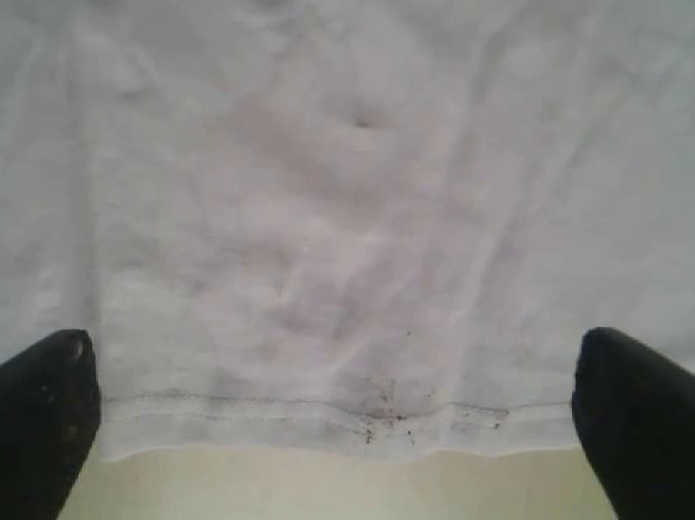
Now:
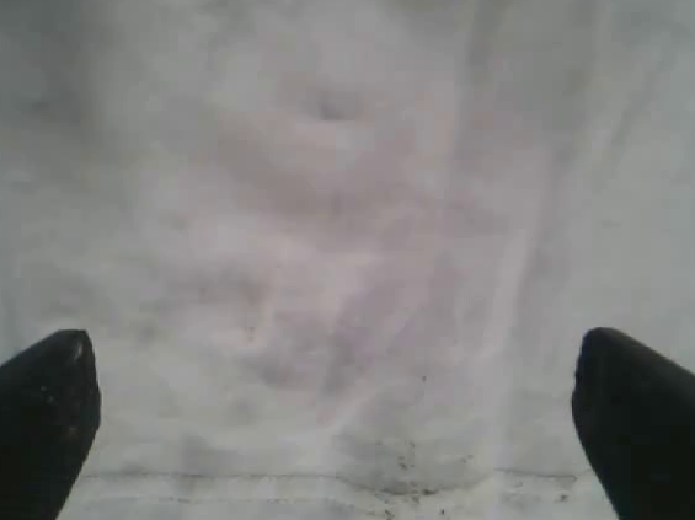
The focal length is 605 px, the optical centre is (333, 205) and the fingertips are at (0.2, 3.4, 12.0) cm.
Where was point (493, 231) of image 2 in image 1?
[475, 221]
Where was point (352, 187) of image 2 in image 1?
[370, 181]
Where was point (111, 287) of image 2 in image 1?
[172, 248]
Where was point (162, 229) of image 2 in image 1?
[219, 204]
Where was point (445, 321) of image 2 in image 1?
[428, 290]
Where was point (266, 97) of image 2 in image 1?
[313, 105]
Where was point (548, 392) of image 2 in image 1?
[497, 347]
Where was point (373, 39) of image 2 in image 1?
[403, 63]
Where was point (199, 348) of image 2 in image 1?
[237, 300]
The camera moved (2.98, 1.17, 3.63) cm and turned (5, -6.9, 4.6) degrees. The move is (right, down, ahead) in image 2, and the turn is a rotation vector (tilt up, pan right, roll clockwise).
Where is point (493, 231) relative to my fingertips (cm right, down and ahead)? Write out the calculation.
Match in image 1: (475, 221)
Lens distortion: small
With the camera's turn undone = (475, 221) rotated by (-5, 6.9, -4.6) degrees = (559, 261)
Parallax in x = 559 − 493 = 66 px
Pixels from centre = 559 − 333 = 226 px
Depth = (focal length × move right − pixels from centre × move ahead) / parallax = (605 × 2.98 − 226 × 3.63) / 66 = (1802.9 − 820.38) / 66 = 982.52 / 66 = 14.9 cm
Right of the camera = (x − centre x) × depth / focal length = (493 − 333) × 14.9 / 605 = 3.9 cm
Down from the camera = (y − centre y) × depth / focal length = (231 − 205) × 14.9 / 605 = 0.6 cm
From the fingertips = (right, down, depth) − fingertips = (3.9, 0.6, 14.9) − (0.2, 3.4, 12.0) = (3.7, -2.8, 2.9) cm
Is that point where the fingertips would close? no
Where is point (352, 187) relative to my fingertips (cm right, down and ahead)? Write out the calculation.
Match in image 1: (370, 181)
Lens distortion: small
With the camera's turn undone = (370, 181) rotated by (-5, 6.9, -4.6) degrees = (444, 228)
Parallax in x = 444 − 352 = 92 px
Pixels from centre = 444 − 333 = 111 px
Depth = (focal length × move right − pixels from centre × move ahead) / parallax = (605 × 2.98 − 111 × 3.63) / 92 = (1802.9 − 402.93) / 92 = 1399.97 / 92 = 15.2 cm
Right of the camera = (x − centre x) × depth / focal length = (352 − 333) × 15.2 / 605 = 0.5 cm
Down from the camera = (y − centre y) × depth / focal length = (187 − 205) × 15.2 / 605 = -0.5 cm
From the fingertips = (right, down, depth) − fingertips = (0.5, -0.5, 15.2) − (0.2, 3.4, 12.0) = (0.3, -3.9, 3.2) cm
Is that point where the fingertips would close? no
